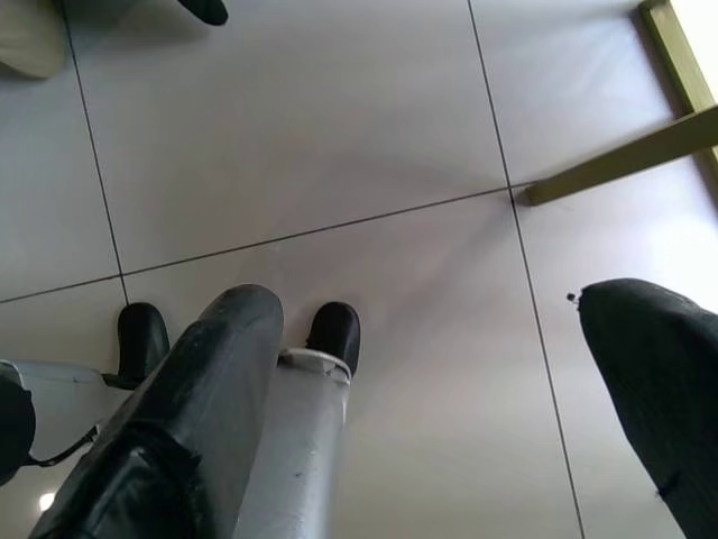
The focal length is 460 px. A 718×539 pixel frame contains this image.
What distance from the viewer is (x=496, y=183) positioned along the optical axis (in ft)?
2.089

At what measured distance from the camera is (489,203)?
637 millimetres

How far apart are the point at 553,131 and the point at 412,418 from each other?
0.448m

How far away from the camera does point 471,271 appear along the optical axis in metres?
0.640

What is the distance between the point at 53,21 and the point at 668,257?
918 mm

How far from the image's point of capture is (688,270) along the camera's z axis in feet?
2.030

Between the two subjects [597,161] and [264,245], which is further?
[264,245]

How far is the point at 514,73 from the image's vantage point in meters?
0.632

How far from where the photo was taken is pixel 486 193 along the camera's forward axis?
638 millimetres

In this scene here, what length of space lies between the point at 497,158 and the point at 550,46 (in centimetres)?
17.0

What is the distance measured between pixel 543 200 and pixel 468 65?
217 mm

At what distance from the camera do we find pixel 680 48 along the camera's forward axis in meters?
0.609

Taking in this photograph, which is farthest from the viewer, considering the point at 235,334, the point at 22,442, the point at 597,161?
the point at 597,161

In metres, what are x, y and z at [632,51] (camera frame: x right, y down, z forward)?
(0.375, -0.293, 0.623)

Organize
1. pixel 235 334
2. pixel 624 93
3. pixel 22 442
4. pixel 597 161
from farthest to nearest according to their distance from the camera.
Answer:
pixel 624 93
pixel 597 161
pixel 22 442
pixel 235 334

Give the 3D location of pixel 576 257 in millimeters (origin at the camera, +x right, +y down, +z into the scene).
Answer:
(301, -9, 629)

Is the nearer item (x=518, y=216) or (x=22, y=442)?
(x=22, y=442)

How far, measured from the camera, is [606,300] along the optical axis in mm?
91

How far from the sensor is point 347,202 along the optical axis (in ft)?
2.130

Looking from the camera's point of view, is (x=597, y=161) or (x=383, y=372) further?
(x=383, y=372)

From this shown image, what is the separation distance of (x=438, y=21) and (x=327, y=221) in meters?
0.320

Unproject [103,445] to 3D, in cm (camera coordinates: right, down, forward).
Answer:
(-3.5, 2.5, 6.2)

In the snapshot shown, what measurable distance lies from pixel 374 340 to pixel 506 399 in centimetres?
20.3
